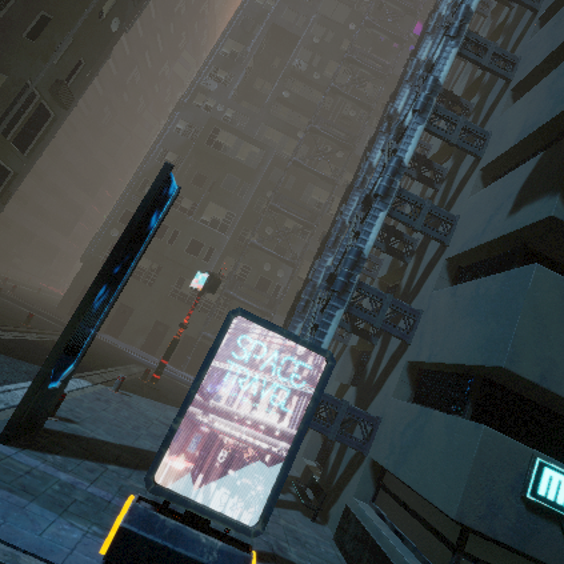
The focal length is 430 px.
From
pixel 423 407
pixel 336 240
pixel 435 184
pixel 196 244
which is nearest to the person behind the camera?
pixel 423 407

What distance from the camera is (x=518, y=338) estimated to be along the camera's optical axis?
7225 millimetres

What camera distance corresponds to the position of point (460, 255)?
10927 millimetres

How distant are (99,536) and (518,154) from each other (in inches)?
472

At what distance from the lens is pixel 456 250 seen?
11116mm

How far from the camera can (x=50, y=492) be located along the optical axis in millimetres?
6268

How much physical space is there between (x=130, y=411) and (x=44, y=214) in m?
45.4

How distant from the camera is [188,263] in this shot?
32699 millimetres

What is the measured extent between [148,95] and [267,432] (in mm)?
61878

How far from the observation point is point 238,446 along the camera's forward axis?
1540cm

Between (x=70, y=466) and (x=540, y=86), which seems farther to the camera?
(x=540, y=86)

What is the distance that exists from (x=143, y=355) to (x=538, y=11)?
2831cm

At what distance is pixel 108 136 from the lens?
56.0 m

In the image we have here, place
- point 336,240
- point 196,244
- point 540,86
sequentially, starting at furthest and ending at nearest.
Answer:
point 196,244
point 336,240
point 540,86

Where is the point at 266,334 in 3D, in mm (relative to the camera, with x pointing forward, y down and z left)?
(32739, 3897, 1181)

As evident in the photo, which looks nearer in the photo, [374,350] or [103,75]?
[374,350]

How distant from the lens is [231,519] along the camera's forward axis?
5.61m

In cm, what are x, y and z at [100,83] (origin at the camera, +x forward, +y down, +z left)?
(4755, -2238, 2032)

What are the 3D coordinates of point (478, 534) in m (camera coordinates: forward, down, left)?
(6.92, 4.01, -3.14)

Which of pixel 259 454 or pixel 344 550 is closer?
pixel 344 550

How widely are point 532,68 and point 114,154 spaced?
55.1 metres

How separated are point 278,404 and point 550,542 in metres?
7.03

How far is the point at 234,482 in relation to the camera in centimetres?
1094
